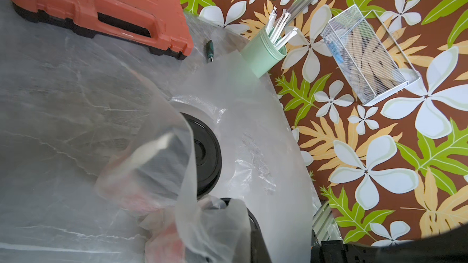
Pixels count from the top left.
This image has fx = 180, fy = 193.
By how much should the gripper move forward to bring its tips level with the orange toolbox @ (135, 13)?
0.343 metres

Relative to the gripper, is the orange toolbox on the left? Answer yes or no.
yes

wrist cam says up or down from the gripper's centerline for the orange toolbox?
up

